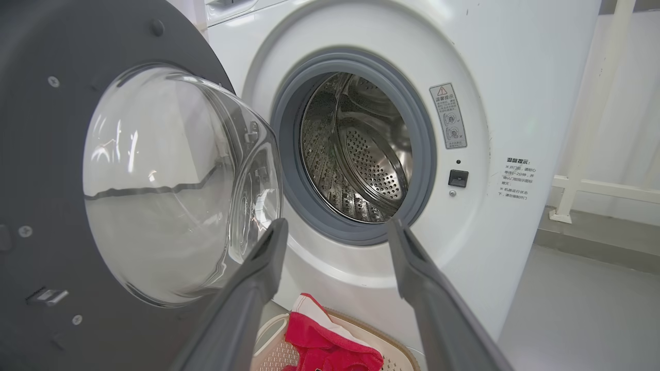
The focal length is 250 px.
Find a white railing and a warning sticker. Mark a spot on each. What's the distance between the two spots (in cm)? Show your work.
White railing: at (574, 183), depth ≈ 84.7 cm
Warning sticker: at (443, 94), depth ≈ 30.6 cm
Difference in the image plane ≈ 72.6 cm
Depth difference = 84.7 − 30.6 = 54.1 cm
Total distance = √(difference in the image plane² + depth difference²) = √(72.6² + 54.1²) = 90.5 cm
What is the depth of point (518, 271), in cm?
30.2
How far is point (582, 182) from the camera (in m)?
0.862
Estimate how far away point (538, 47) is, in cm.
23.2
